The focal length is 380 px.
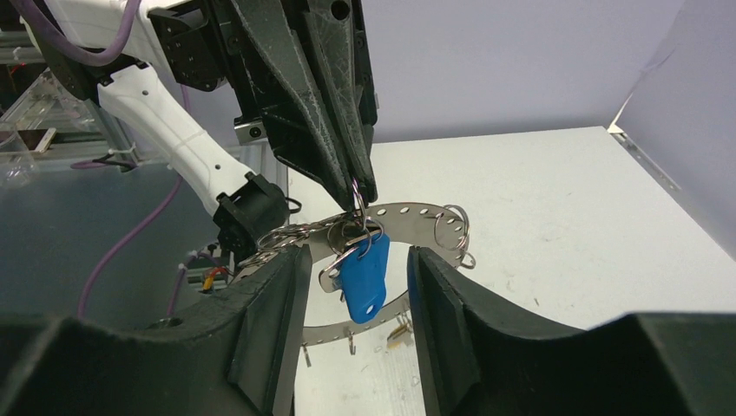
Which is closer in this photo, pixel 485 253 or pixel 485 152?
pixel 485 253

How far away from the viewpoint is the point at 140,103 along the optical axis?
433 millimetres

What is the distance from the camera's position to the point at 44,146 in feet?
2.396

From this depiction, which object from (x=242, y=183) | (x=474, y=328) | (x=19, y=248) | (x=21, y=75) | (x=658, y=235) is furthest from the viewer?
(x=21, y=75)

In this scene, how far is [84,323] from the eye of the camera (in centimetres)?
3.5

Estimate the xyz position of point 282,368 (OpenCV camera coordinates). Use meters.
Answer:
(-0.023, 0.044, 0.103)

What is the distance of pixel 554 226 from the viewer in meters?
0.636

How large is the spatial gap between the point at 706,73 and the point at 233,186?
2.662 ft

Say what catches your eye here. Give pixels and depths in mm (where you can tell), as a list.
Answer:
- blue-headed key (364, 276): 153 mm
- keyring (415, 211)

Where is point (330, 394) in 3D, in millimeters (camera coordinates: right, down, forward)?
(-41, 222, 444)

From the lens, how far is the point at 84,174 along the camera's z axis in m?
0.689

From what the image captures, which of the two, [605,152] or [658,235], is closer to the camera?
[658,235]

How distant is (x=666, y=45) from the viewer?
2.357ft

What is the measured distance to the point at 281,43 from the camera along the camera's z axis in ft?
0.481

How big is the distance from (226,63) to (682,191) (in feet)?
2.839

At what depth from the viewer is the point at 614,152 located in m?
0.784

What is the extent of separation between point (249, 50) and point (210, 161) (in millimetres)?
320

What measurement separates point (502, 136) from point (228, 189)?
0.598 metres
